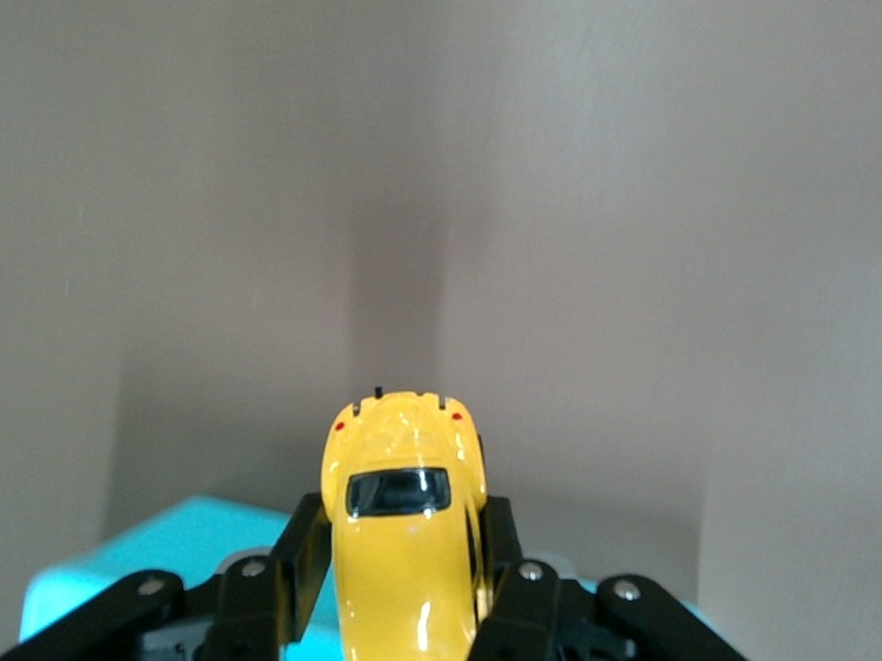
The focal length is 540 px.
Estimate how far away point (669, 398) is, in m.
0.289
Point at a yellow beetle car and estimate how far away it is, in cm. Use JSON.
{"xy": [403, 464], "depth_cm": 14.2}
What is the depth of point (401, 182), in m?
0.283
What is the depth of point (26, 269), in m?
0.294
